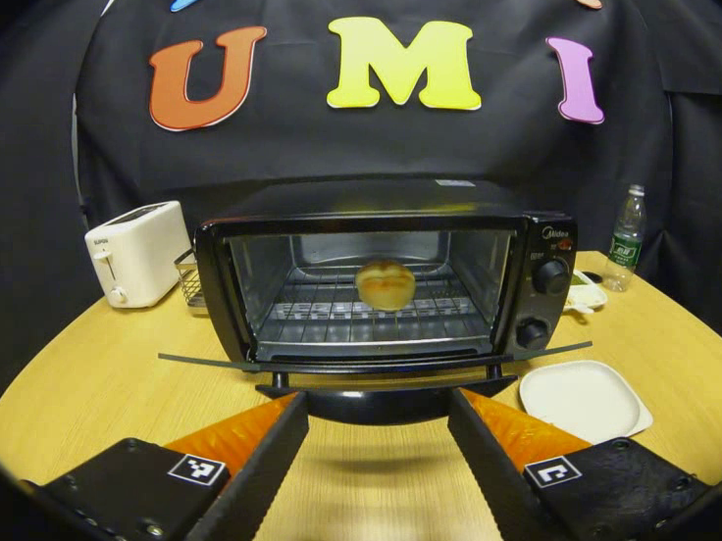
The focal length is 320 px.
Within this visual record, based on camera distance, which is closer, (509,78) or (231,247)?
(231,247)

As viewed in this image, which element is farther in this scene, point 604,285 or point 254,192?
point 254,192

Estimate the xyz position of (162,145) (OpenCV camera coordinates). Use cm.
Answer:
(-44.6, -30.5, 53.8)

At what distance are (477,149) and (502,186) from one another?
0.361ft

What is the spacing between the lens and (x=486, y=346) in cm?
28.4

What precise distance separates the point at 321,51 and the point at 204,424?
72.0 cm

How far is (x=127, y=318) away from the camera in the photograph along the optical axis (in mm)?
403

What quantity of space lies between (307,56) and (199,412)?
696mm

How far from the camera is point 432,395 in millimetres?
144

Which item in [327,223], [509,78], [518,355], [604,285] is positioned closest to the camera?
[327,223]

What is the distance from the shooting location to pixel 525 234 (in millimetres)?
222

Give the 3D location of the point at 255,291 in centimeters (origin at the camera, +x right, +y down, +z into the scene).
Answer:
(-10.5, 2.4, 29.9)

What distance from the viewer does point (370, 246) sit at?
0.441m

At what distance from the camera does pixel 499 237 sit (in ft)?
0.826

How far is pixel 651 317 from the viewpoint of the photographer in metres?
0.327

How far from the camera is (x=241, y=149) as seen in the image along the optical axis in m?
0.559

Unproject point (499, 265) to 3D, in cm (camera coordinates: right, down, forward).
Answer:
(12.2, -0.5, 25.7)

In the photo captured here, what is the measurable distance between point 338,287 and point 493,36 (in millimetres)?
718

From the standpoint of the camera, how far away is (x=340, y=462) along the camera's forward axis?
8.36 inches

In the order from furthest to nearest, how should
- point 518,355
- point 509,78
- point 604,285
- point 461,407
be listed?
point 509,78
point 604,285
point 518,355
point 461,407

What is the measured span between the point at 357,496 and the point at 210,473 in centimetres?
17.5

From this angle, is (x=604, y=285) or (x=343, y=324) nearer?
(x=343, y=324)

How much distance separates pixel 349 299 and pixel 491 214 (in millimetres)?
211
